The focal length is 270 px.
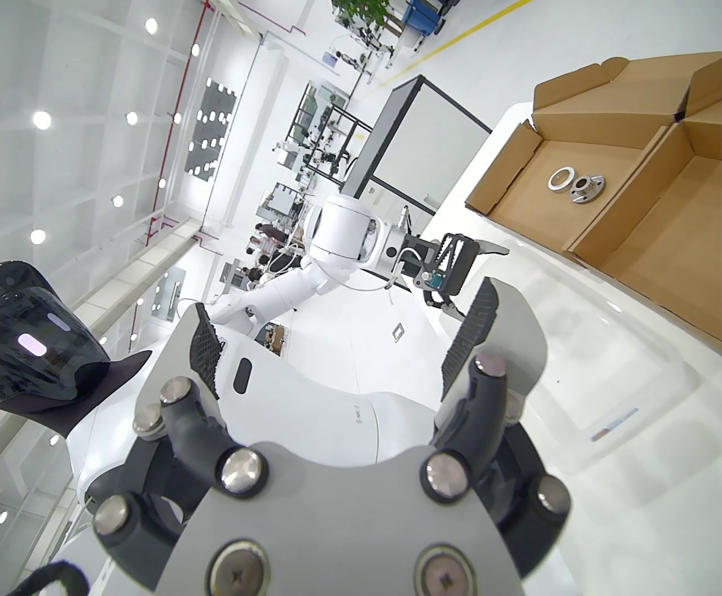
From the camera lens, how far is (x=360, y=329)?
3.438 m

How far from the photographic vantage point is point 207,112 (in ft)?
16.520

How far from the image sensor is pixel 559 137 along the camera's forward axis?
526 mm

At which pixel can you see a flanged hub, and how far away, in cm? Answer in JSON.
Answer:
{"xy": [586, 187], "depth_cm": 42.5}

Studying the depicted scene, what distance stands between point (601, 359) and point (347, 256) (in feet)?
1.253

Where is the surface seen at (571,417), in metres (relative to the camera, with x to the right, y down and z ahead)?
(0.315, 0.173, 0.350)

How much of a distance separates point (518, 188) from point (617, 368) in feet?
1.432

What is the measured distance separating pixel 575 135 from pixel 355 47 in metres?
6.058

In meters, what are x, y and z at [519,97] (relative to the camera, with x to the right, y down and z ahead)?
(1.254, -1.387, 1.802)

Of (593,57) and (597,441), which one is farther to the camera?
(593,57)

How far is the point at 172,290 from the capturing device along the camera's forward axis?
19.265 feet

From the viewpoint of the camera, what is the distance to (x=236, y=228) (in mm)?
5879

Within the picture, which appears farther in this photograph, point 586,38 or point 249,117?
point 249,117

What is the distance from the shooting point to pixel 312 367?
4205 mm

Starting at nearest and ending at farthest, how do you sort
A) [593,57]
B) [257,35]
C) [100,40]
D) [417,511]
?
[417,511], [593,57], [100,40], [257,35]

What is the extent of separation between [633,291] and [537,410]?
0.699ft

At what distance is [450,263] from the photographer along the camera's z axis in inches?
11.82

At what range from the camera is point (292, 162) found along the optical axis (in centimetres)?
487.3
